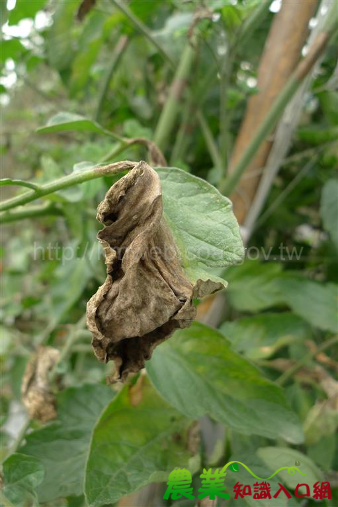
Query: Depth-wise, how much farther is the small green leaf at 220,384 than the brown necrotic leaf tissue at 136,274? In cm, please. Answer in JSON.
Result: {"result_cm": 6.1}
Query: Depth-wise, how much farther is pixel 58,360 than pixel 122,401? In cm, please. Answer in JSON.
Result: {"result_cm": 4.1}
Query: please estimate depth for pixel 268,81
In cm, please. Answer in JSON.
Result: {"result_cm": 32.1}
